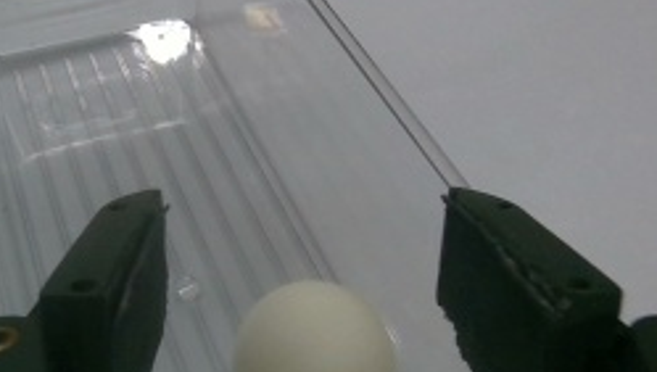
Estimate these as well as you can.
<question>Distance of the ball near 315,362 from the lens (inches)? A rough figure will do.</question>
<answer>5</answer>
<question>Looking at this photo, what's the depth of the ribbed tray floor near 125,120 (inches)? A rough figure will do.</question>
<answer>8</answer>
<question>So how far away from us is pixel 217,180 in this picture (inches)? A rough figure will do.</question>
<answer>8</answer>
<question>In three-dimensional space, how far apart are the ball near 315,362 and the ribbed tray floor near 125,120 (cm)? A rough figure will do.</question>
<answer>12</answer>
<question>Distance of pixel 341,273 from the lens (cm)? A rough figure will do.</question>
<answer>19</answer>
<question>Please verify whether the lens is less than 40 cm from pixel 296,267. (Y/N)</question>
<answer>Y.</answer>
